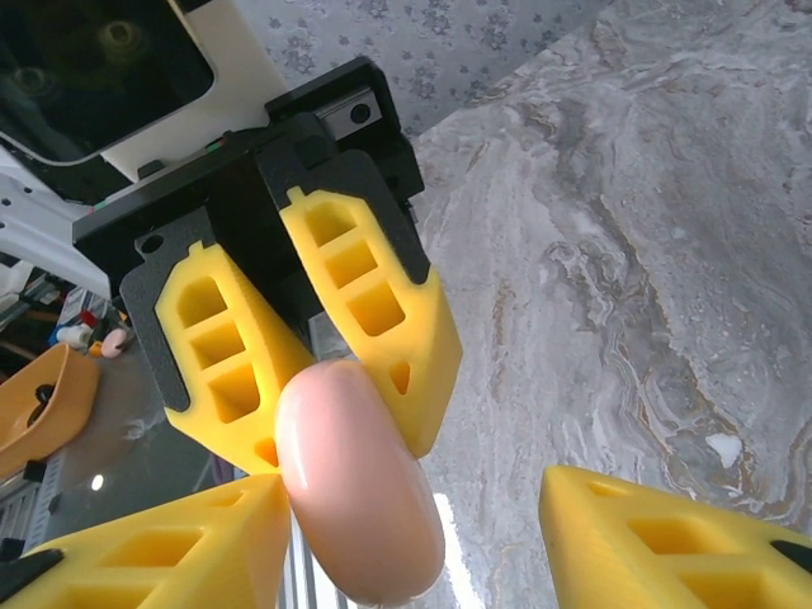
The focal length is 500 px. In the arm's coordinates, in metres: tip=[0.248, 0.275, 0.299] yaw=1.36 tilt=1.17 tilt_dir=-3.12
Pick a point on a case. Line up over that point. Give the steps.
Case: pixel (362, 489)
Where the gripper would land: (413, 492)
Gap right in the image ≈ -0.001 m
Gap up in the image ≈ -0.003 m
Image right, in the arm's axes = (cos(yaw), sin(yaw)) = (cos(1.36), sin(1.36)) = (0.209, 0.978)
Image up, in the arm's axes = (-sin(yaw), cos(yaw)) = (-0.978, 0.209)
Move = gap right × image right + gap up × image up = -0.001 × (0.209, 0.978) + (-0.003) × (-0.978, 0.209) = (0.003, -0.002) m
Goal = tip + move = (0.248, 0.275) + (0.003, -0.002) = (0.251, 0.273) m
Distance to move = √(0.003² + (-0.002)²) = 0.004 m
Lined up before moving (within 0.02 m)? 0.004 < 0.02, so yes
